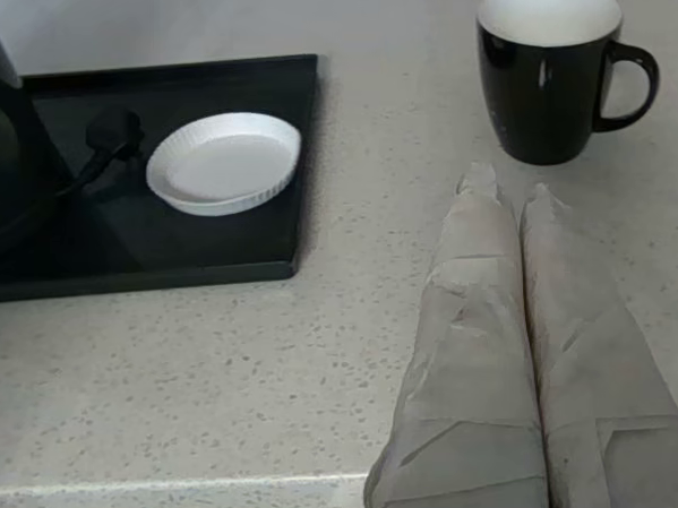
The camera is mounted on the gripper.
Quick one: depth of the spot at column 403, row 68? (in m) 0.575 m.
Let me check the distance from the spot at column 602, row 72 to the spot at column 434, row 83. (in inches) 6.3 in.
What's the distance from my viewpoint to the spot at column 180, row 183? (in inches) 19.8 in.
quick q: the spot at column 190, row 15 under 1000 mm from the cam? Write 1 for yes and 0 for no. 1
